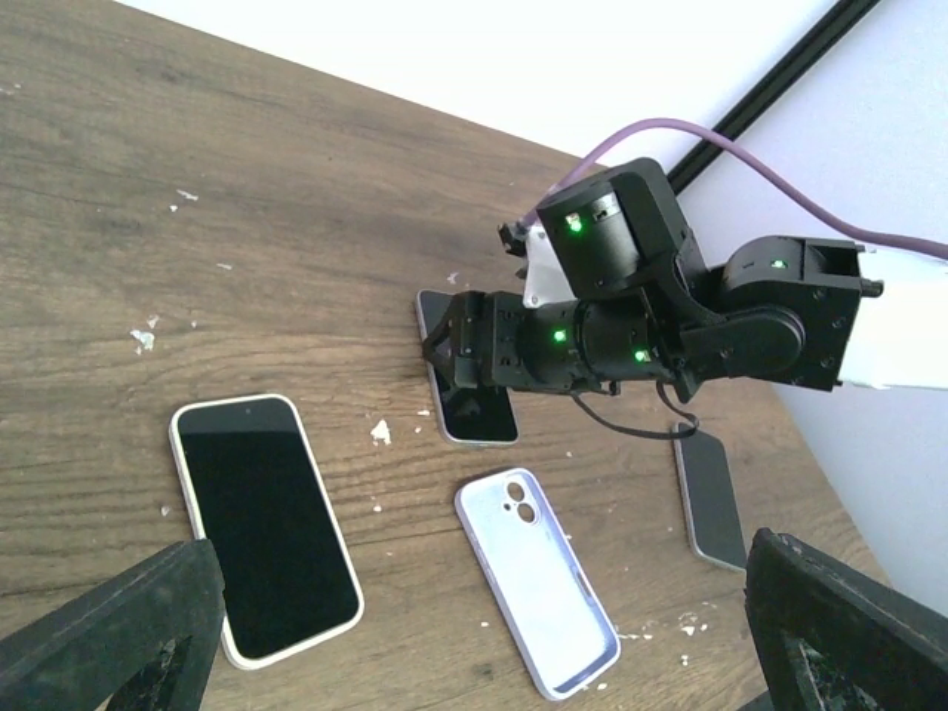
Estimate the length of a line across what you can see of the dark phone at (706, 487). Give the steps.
Real size ≈ 13.7 cm
Opposite edges: (695, 433), (722, 564)
Size in pixels = √((722 - 695)² + (564 - 433)²) = 134 px
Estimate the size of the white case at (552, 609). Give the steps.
Real size ≈ 15.2 cm
Opposite edges: (490, 476), (587, 683)
Size in pixels = √((587 - 490)² + (683 - 476)²) = 229 px
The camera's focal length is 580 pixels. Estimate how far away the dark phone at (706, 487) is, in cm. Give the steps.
Depth = focal length · real size / size in pixels = 580 · 13.7 / 134 = 59.3 cm
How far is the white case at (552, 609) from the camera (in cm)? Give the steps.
Depth = focal length · real size / size in pixels = 580 · 15.2 / 229 = 38.5 cm
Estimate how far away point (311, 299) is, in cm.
45.0
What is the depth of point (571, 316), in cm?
37.0
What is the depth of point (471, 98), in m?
0.736
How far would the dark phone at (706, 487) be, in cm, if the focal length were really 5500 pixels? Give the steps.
Depth = focal length · real size / size in pixels = 5500 · 13.7 / 134 = 562.3 cm
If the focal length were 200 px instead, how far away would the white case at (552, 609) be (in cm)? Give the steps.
Depth = focal length · real size / size in pixels = 200 · 15.2 / 229 = 13.3 cm
